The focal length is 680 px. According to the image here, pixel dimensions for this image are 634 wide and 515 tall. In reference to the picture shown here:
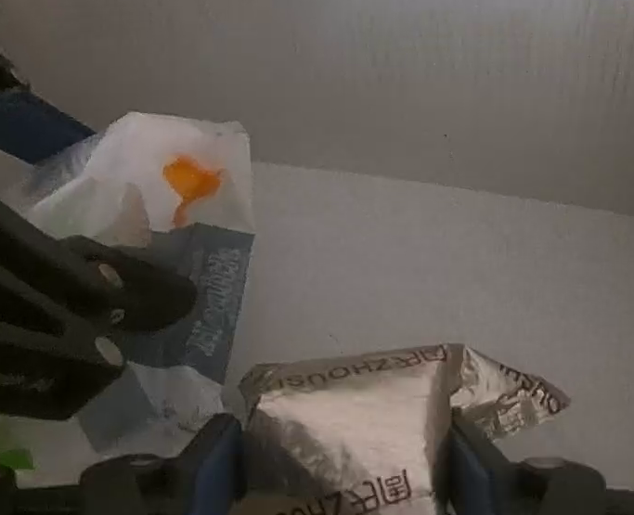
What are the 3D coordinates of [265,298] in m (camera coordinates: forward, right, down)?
(0.244, -0.018, 0.014)

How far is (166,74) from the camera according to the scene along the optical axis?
0.825 ft

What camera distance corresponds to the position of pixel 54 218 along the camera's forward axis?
0.551 ft

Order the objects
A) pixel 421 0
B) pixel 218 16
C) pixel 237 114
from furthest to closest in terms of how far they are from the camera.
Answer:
1. pixel 237 114
2. pixel 218 16
3. pixel 421 0

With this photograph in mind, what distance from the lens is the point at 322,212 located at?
0.26 m

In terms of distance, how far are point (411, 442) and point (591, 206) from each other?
0.536 ft

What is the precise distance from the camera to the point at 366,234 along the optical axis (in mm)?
255

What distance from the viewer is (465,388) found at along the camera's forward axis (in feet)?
0.48

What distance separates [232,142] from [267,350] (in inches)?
2.92

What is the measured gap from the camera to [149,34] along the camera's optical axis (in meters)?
0.24

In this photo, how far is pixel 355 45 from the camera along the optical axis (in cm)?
22.4

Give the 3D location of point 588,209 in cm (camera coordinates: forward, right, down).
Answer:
(25.3, 10.4, -1.9)

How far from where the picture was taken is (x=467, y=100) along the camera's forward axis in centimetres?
23.0

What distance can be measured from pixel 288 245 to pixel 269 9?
86mm

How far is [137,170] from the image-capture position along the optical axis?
0.17 m

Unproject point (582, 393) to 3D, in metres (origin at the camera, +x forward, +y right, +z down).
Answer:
(0.212, 0.087, 0.045)

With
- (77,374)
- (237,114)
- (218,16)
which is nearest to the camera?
(77,374)

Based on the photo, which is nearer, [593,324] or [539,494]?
[539,494]

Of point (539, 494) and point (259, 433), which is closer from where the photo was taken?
point (539, 494)

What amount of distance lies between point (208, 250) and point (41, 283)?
0.07 meters

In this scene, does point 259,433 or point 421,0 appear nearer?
point 259,433

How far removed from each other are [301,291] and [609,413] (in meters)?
0.11

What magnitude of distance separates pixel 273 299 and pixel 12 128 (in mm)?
108
